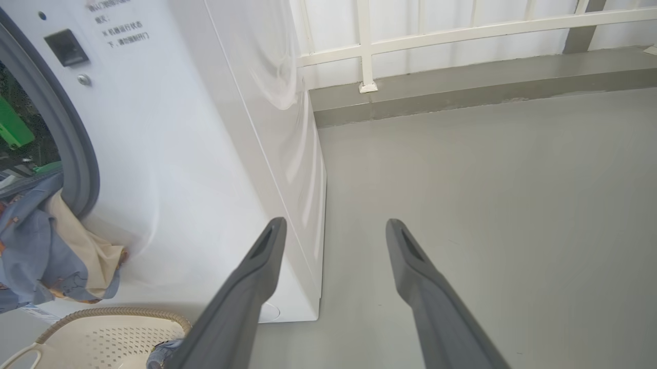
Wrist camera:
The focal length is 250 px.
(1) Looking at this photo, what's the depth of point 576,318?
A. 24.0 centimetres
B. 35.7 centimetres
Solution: B.
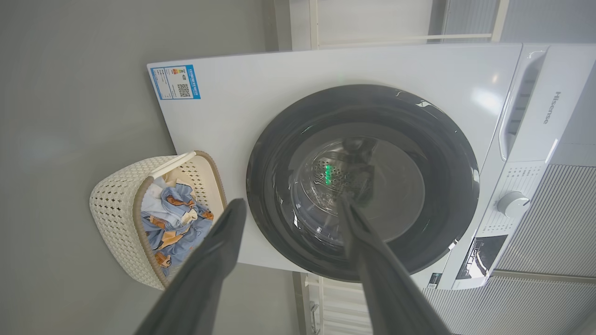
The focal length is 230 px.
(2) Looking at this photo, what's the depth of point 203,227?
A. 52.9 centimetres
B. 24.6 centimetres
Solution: A.
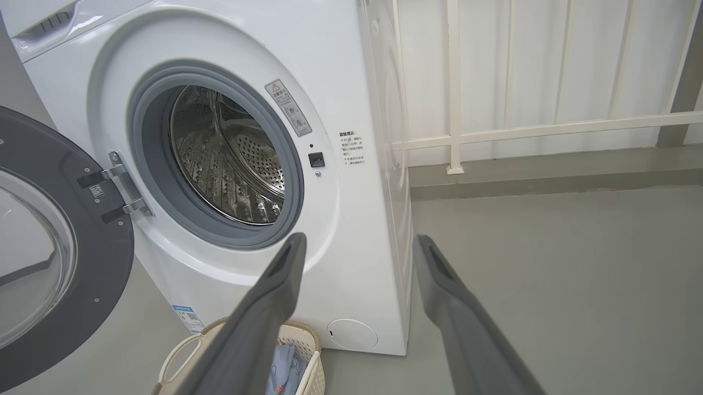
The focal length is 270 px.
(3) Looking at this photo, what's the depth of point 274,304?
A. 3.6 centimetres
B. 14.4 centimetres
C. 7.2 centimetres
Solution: C.
